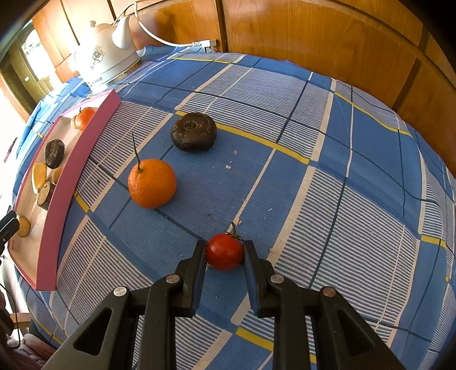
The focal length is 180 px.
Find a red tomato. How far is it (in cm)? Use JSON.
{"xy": [224, 251], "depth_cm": 10.8}
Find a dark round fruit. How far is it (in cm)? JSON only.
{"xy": [193, 133], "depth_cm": 14.9}
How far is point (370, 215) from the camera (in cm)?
12.3
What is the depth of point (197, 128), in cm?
15.1
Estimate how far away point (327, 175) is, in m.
0.142
